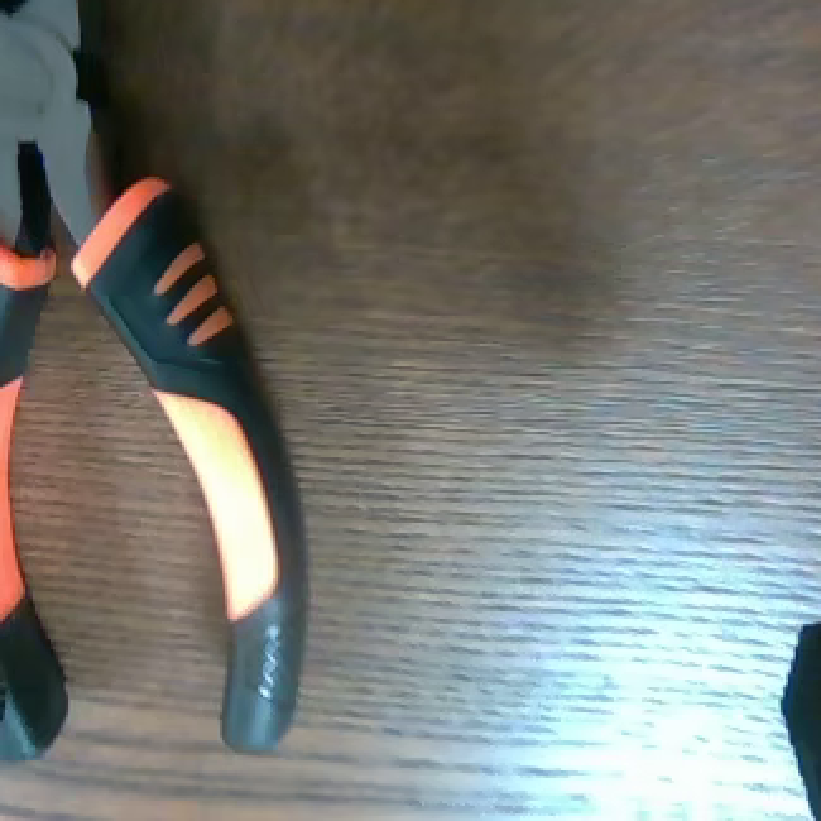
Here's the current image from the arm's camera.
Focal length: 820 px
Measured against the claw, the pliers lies left.
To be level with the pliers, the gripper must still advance 1.7 inches.
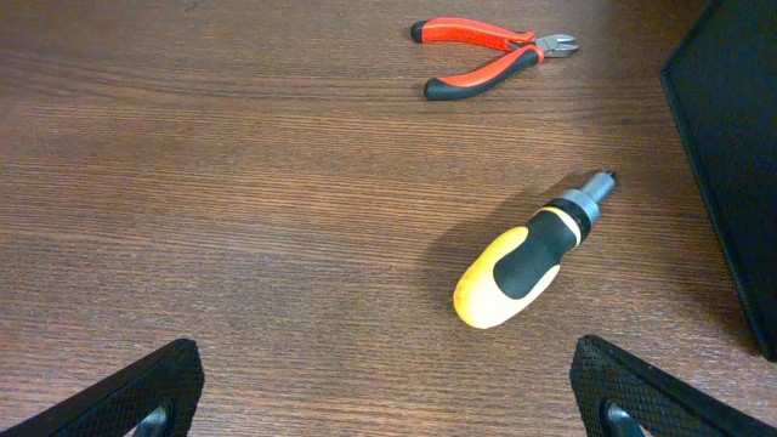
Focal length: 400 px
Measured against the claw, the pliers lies right.
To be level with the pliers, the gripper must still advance 8.0 inches.
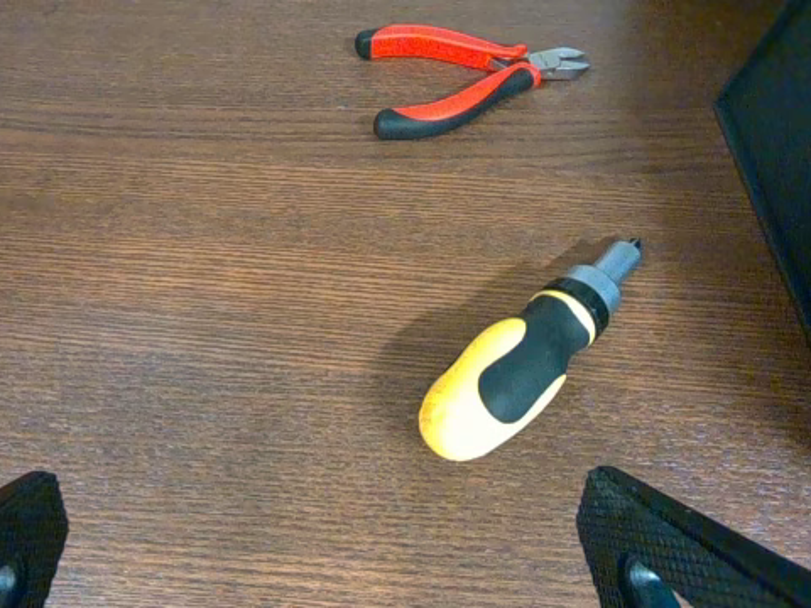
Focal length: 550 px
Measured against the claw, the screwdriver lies right.
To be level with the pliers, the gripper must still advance 8.1 inches.
